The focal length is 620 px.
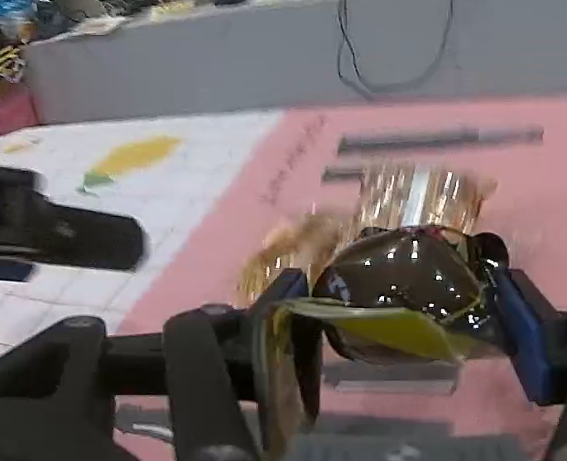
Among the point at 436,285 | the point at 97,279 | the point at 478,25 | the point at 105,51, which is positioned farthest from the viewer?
the point at 105,51

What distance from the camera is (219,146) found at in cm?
58.3

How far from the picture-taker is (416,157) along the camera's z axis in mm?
474

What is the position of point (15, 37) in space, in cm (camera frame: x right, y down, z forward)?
(-95.5, -61.6, 193.8)

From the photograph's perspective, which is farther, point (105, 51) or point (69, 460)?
point (105, 51)

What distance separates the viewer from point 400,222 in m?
0.313

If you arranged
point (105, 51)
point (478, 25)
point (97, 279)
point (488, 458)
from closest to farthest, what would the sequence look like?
1. point (488, 458)
2. point (97, 279)
3. point (478, 25)
4. point (105, 51)

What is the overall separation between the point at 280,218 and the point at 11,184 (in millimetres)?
310

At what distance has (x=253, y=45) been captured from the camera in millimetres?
1623

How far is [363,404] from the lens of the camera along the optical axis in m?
0.287

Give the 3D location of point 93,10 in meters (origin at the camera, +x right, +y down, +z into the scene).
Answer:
(-0.673, -0.713, 1.953)

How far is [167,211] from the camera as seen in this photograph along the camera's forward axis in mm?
493

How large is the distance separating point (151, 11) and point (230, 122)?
135.3 cm

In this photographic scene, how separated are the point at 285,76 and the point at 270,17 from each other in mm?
167

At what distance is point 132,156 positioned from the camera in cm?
60.4

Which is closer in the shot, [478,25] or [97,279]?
[97,279]

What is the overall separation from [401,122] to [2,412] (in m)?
0.504

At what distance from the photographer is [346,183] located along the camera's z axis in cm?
47.0

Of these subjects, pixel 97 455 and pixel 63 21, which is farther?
pixel 63 21

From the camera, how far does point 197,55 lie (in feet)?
5.570

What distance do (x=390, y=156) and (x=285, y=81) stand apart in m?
1.216

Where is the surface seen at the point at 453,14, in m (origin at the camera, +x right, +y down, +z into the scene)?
(0.405, -0.523, 1.400)

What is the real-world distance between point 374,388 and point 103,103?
5.861 ft
